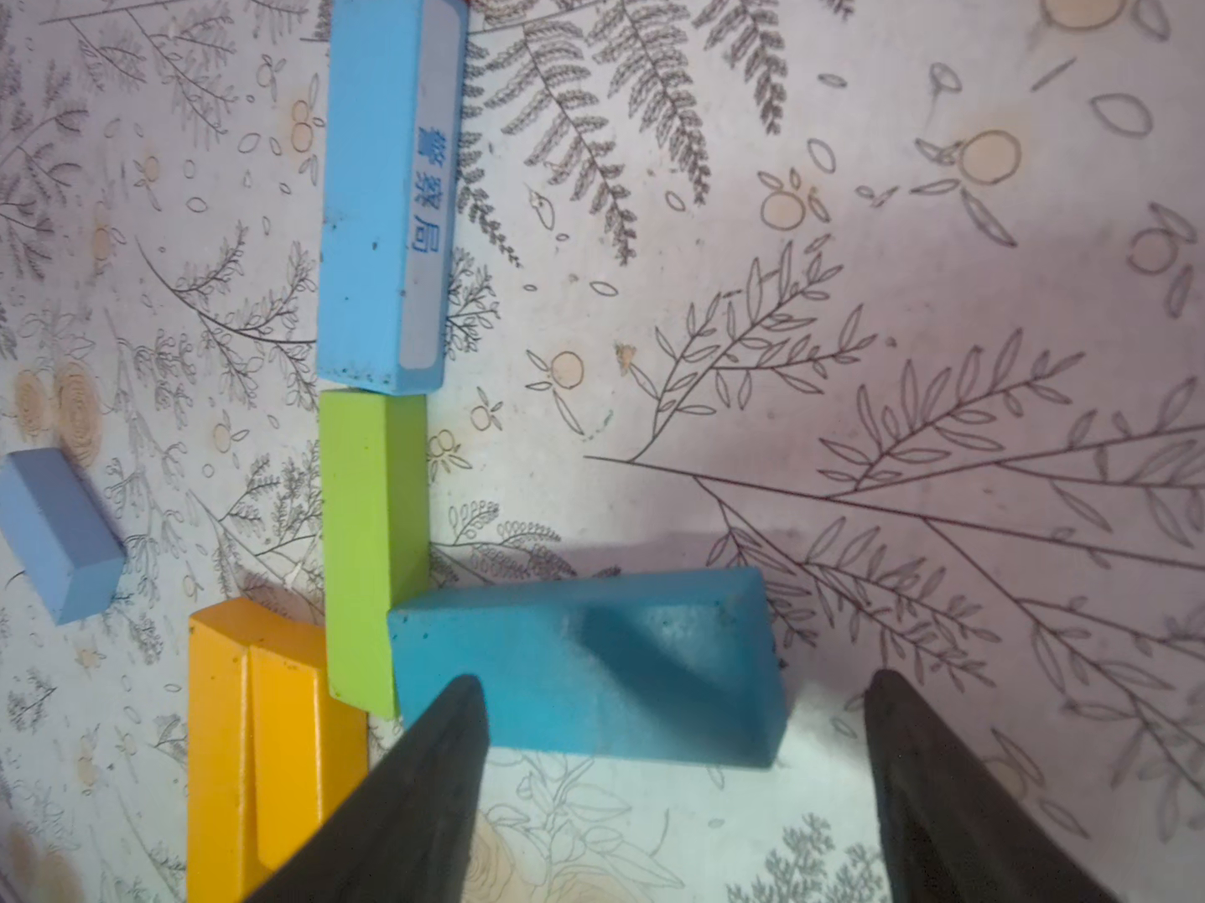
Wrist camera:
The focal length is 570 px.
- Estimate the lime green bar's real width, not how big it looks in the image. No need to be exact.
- 1 inch
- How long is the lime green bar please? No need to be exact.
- 3 inches
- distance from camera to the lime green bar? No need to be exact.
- 5 inches
